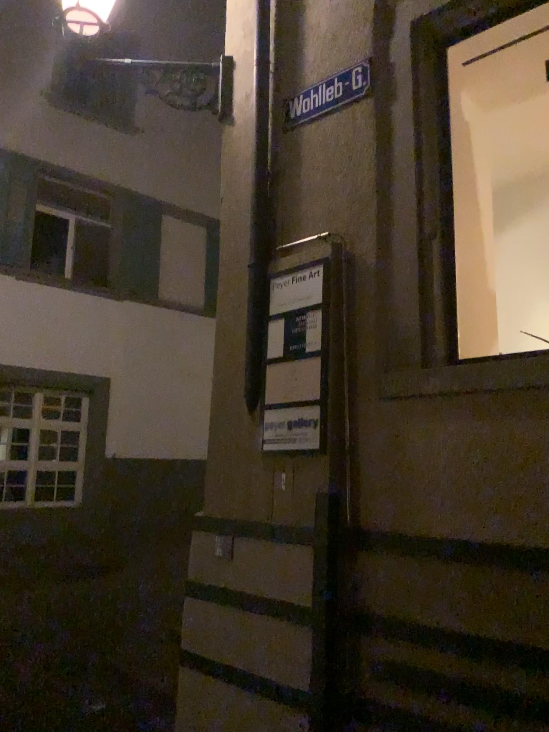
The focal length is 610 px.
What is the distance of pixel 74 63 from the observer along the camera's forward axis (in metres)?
3.96

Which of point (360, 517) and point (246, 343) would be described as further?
point (246, 343)

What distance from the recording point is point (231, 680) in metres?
3.01

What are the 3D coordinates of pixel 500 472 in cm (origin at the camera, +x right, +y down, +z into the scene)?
(92, 46, 246)

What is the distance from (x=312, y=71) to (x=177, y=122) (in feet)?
3.14

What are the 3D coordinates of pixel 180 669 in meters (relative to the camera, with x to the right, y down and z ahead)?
(-0.51, 1.69, 3.32)

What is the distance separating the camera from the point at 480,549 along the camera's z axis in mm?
2430

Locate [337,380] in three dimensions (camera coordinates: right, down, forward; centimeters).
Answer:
(31, 11, 293)

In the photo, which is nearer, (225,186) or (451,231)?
(451,231)

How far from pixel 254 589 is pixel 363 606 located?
586 millimetres

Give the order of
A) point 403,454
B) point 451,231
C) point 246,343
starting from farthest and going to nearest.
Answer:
point 246,343 → point 451,231 → point 403,454

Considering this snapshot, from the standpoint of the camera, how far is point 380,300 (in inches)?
117

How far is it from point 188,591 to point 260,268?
1874 millimetres

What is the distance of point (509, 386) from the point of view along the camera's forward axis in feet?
8.23

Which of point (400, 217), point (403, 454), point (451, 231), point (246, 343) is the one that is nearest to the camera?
point (403, 454)

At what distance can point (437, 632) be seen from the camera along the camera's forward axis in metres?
2.48

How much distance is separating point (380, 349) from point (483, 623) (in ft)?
4.08

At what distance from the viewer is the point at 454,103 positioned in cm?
351

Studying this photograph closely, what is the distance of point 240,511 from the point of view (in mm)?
3240

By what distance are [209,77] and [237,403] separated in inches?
85.8

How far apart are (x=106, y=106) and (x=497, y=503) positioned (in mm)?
3299

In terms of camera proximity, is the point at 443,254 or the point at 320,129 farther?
the point at 320,129

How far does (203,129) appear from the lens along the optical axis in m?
3.93
